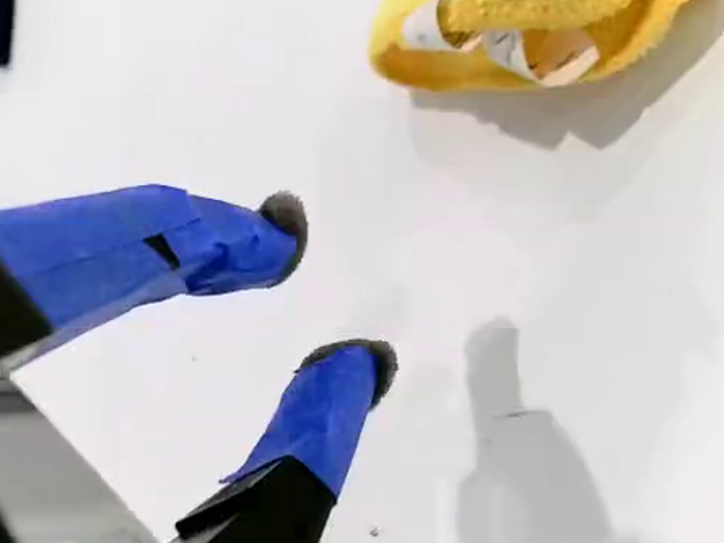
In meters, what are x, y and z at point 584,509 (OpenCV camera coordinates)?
(0.057, 0.061, 0.184)

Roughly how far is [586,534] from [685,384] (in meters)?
0.048

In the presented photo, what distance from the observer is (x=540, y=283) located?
7.69 inches

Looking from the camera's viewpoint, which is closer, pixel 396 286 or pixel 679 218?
pixel 679 218

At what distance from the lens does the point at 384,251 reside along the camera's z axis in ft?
0.771

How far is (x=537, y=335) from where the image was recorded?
7.69 inches

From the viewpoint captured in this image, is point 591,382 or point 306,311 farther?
point 306,311

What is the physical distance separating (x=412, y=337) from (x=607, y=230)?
0.073 metres

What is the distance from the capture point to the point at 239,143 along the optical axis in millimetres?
295

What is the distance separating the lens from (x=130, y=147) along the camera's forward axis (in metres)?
0.361

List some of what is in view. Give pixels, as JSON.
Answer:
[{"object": "small white tag", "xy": [503, 46]}]

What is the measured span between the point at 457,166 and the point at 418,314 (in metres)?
0.048

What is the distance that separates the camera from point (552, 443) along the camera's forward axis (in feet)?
0.625

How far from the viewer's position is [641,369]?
173 millimetres

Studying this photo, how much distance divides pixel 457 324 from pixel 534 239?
36 millimetres

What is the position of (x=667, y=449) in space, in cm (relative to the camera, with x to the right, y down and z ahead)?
(7.2, 4.2, 16.8)

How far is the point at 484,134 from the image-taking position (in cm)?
20.0

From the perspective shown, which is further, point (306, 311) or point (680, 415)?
point (306, 311)
